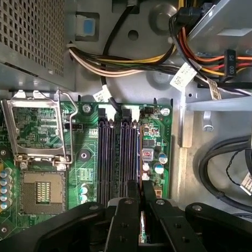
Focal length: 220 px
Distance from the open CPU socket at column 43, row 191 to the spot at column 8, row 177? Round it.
Roughly 3 centimetres in a straight line.
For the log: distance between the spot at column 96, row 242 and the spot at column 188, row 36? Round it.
I'd say 15 centimetres.
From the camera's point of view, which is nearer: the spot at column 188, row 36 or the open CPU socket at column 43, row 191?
The spot at column 188, row 36 is in front.
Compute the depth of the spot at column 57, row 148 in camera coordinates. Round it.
Maybe 19 centimetres.
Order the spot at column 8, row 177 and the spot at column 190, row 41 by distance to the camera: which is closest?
The spot at column 190, row 41 is closer.
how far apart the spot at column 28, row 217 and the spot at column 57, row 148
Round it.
I get 8 centimetres.
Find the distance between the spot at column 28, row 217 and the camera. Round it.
The depth is 20 centimetres.
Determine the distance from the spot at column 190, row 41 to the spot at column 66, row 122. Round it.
My estimate is 12 centimetres.
